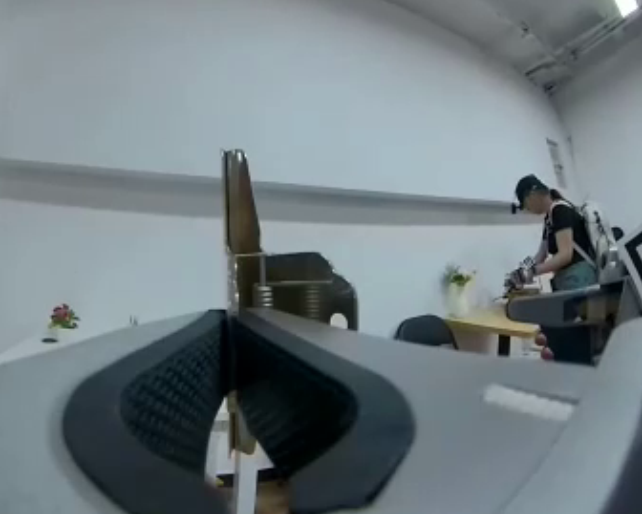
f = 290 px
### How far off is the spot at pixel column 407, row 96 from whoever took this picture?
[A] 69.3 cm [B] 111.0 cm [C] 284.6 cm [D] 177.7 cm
[D] 177.7 cm

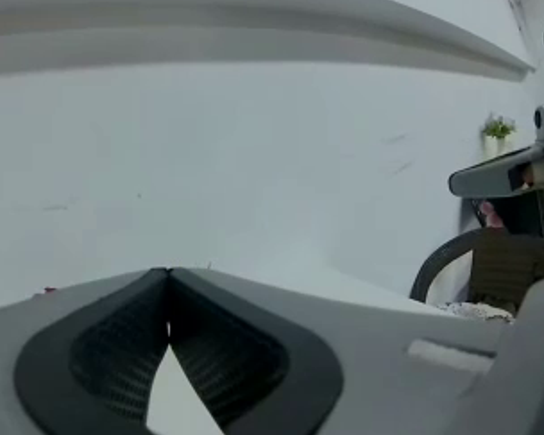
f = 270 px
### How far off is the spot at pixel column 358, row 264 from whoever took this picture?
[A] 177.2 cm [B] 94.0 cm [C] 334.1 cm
[B] 94.0 cm

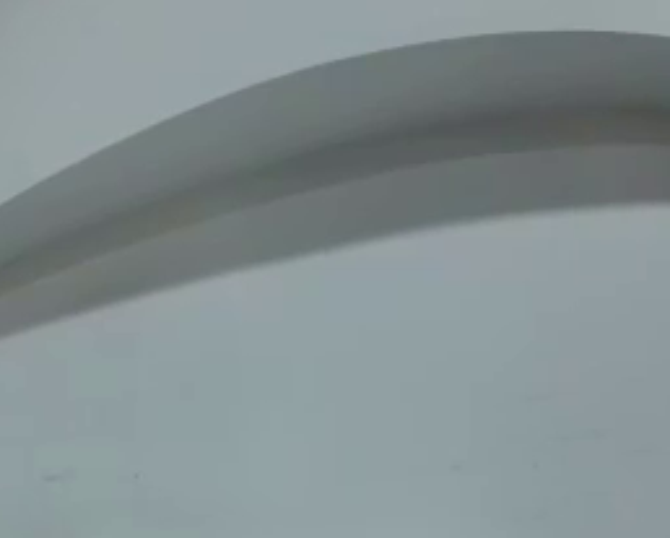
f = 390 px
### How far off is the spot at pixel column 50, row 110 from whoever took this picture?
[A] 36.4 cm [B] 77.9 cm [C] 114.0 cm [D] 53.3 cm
[D] 53.3 cm

